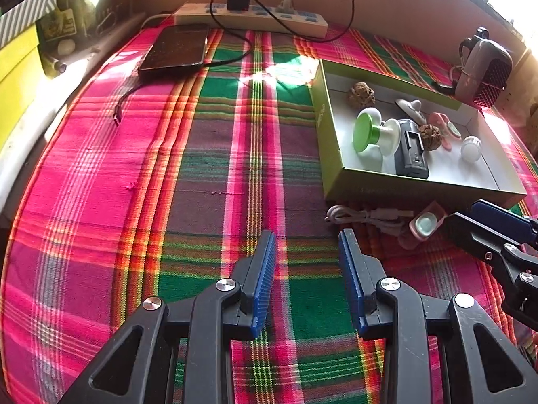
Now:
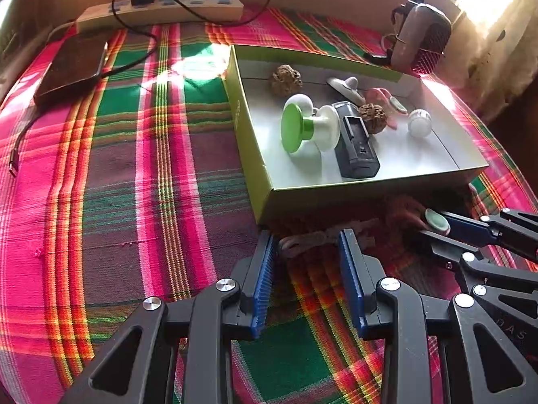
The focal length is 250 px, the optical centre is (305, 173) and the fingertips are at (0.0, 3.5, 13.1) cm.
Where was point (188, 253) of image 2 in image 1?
[266, 209]
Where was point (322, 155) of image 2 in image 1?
[384, 158]
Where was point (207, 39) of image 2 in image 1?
[295, 51]
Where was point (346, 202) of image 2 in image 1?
[397, 195]
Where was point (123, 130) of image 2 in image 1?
[223, 111]
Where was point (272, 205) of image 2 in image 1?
[340, 183]
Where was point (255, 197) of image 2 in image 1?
[326, 179]
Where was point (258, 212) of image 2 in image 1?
[327, 190]
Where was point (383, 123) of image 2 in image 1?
[438, 142]
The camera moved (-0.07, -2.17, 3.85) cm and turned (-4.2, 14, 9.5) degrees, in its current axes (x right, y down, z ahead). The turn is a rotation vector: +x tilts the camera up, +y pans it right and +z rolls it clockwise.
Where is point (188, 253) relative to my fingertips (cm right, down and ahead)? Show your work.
Match in image 1: (266, 209)
Lens distortion: too large to triangulate
Estimated depth ≈ 11.2 cm
Right of the camera ≈ -5.9 cm
Down from the camera ≈ 4.1 cm
Offset = (right, down, depth) − fingertips = (-5.9, 4.1, 11.2) − (0.0, 3.5, 13.1) = (-5.9, 0.6, -1.9) cm
Would the fingertips close on that exact spot? no
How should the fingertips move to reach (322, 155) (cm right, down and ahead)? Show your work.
Match in image 1: (384, 158)
Lens distortion: small
With the camera's turn undone = (384, 158) rotated by (4.2, -14, -9.5) degrees = (316, 133)
Disparity in y = 133 − 155 = -22 px
Pixels from centre = 133 − 173 = -40 px
Depth = (focal length × move down − pixels from centre × move ahead) ÷ disparity = (250 × (-2.17) − (-40) × 3.85) ÷ (-22) = (-542.5 − (-154)) ÷ (-22) = -388.5 ÷ (-22) = 17.7 cm
Right of the camera = (x − centre x) × depth ÷ focal length = (322 − 305) × 17.7 ÷ 250 = 1.2 cm
Down from the camera = (y − centre y) × depth ÷ focal length = (155 − 173) × 17.7 ÷ 250 = -1.3 cm
Offset = (right, down, depth) − fingertips = (1.2, -1.3, 17.7) − (0.0, 3.5, 13.1) = (1.2, -4.8, 4.6) cm
Would the fingertips close on that exact spot? no
